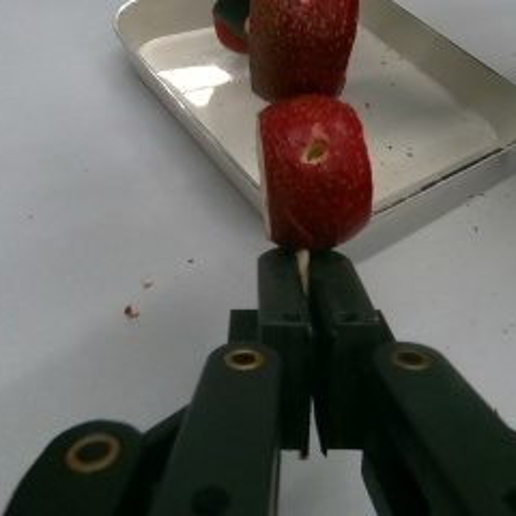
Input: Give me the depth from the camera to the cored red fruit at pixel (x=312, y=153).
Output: approx. 8.7 cm
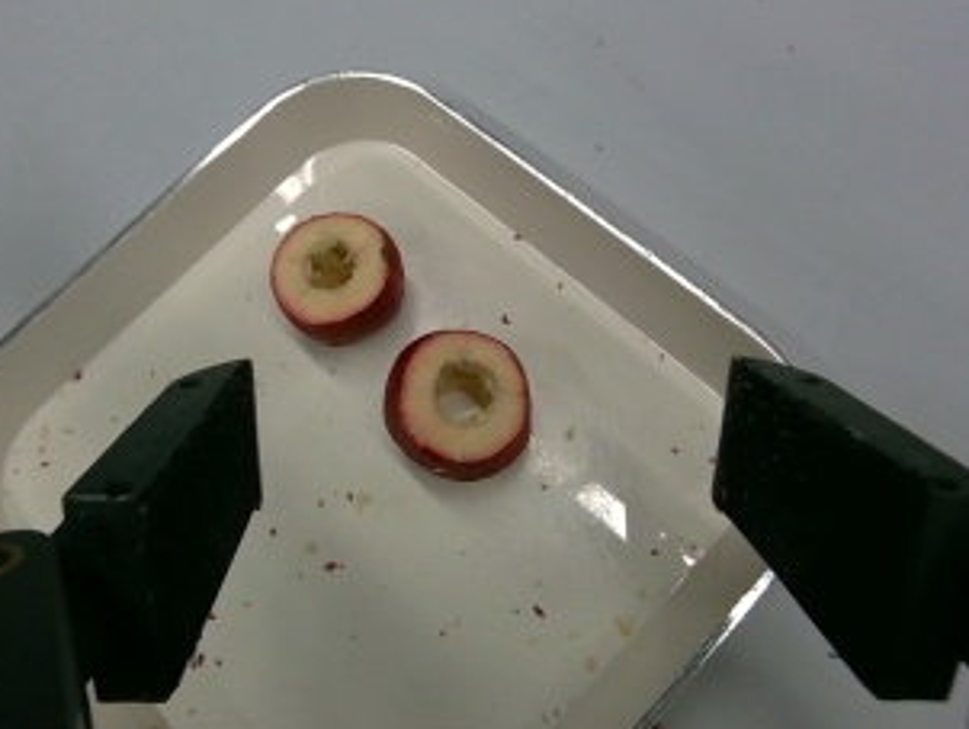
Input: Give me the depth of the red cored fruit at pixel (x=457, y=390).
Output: approx. 14.2 cm
